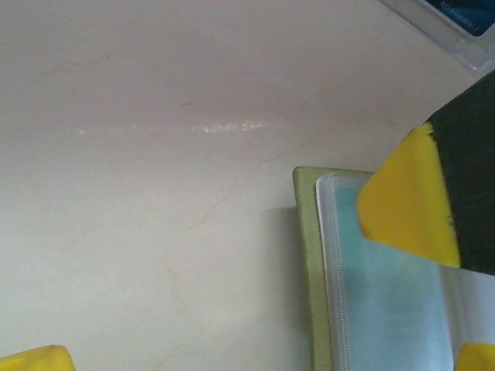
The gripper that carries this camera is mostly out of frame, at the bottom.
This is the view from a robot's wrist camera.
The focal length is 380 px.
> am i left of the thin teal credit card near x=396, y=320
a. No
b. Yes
b.
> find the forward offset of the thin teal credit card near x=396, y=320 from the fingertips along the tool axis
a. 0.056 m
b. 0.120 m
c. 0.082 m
a.
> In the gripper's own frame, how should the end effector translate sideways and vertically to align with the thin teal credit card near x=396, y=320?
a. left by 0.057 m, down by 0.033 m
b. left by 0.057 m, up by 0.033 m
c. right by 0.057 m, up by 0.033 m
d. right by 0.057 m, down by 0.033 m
d.
